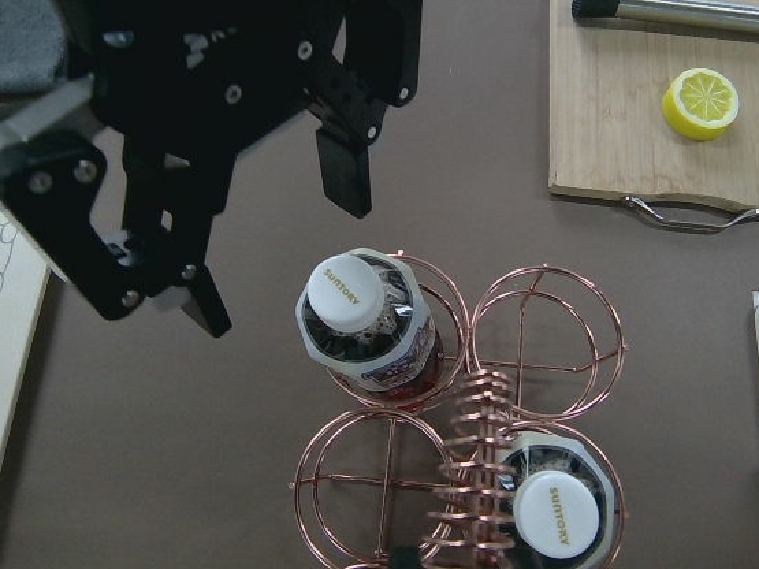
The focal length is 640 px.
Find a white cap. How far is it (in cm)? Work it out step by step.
Pixel: (555, 508)
Endpoints: (514, 514), (598, 514)
Size in the image = 598 - 514 = 84 px
Real size ~ 3.8 cm
Depth = focal length * real size / size in the image = 640 * 3.8 / 84 = 29.0 cm
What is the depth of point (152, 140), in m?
0.177
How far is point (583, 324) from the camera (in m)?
0.491
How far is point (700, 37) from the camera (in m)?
0.583
